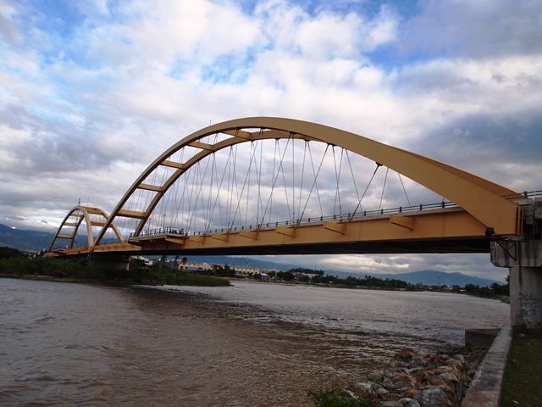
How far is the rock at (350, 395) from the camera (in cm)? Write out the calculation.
Edges: (340, 390), (359, 399)
Real span ≈ 41.0 cm
Span in pixels = √((359 - 340)² + (399 - 390)²) = 21 px
Focal length ≈ 440 px
Depth = focal length × real span / span in pixels = 440 × 41.0 / 21 = 859.0 cm
